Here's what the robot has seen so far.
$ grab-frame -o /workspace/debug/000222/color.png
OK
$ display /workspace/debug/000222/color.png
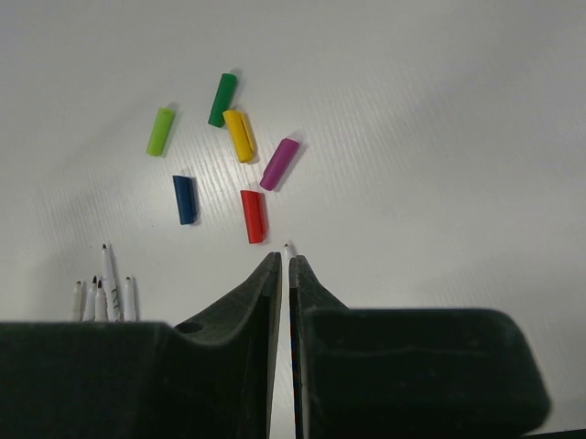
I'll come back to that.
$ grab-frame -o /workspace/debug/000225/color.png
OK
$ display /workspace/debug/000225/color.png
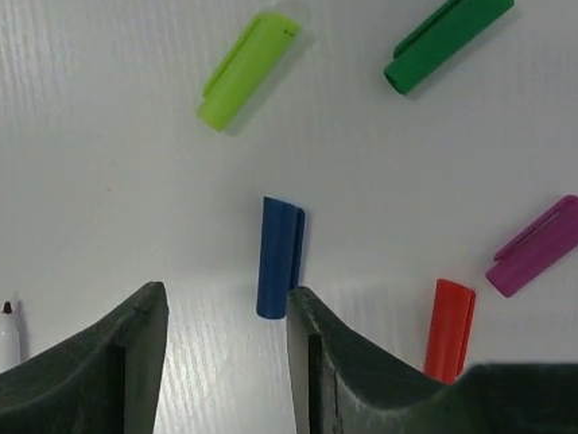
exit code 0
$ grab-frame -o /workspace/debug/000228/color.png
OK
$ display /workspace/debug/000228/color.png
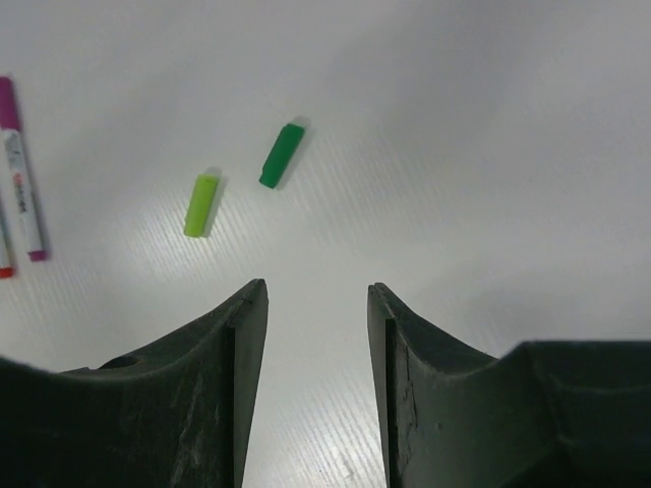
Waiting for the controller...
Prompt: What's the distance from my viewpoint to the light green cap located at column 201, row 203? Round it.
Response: about 26 cm

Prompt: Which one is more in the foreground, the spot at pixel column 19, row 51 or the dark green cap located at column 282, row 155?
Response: the dark green cap located at column 282, row 155

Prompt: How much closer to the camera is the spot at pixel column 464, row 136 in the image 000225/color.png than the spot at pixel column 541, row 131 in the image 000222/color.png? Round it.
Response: 3 cm

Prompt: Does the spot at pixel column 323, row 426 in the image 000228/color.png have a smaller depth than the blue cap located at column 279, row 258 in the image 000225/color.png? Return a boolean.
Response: false

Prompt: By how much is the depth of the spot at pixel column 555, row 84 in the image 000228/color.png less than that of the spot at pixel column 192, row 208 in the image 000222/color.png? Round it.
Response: 8 cm

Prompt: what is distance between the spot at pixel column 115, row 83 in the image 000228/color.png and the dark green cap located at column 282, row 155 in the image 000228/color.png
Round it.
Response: about 14 cm

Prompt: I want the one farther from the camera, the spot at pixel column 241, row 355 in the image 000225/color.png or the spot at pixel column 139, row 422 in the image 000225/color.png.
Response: the spot at pixel column 241, row 355 in the image 000225/color.png

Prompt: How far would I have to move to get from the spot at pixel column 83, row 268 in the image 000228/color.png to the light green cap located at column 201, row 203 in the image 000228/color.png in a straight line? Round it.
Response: about 11 cm

